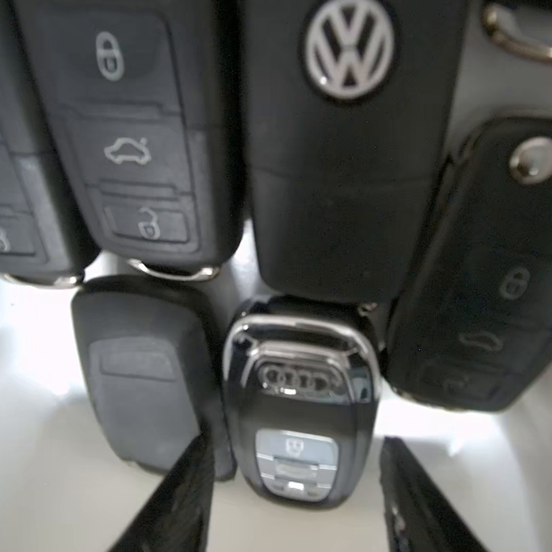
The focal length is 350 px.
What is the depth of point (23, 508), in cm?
10.3
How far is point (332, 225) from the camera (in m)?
0.063
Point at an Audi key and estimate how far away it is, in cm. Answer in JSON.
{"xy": [301, 400], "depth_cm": 8.4}
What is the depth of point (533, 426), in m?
0.085
